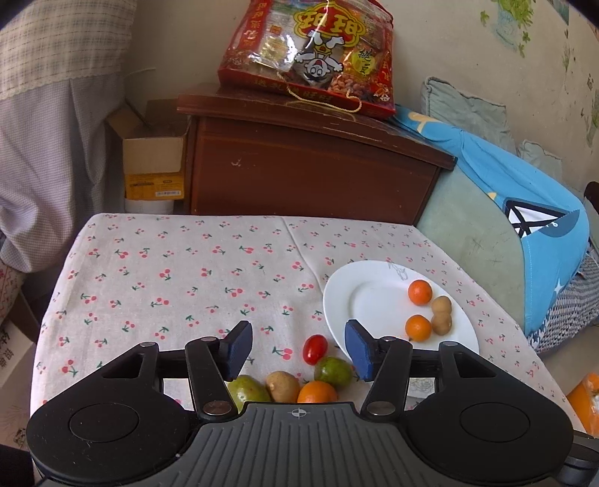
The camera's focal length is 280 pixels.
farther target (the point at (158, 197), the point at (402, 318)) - the point at (158, 197)
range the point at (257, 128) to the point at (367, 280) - 25.4 centimeters
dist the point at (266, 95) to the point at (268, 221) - 25.5 centimeters
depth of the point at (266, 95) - 45.5 centimeters
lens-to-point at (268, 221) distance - 40.6 centimeters
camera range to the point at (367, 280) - 34.3 centimeters
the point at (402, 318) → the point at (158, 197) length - 49.9 centimeters
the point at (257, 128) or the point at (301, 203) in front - the point at (257, 128)
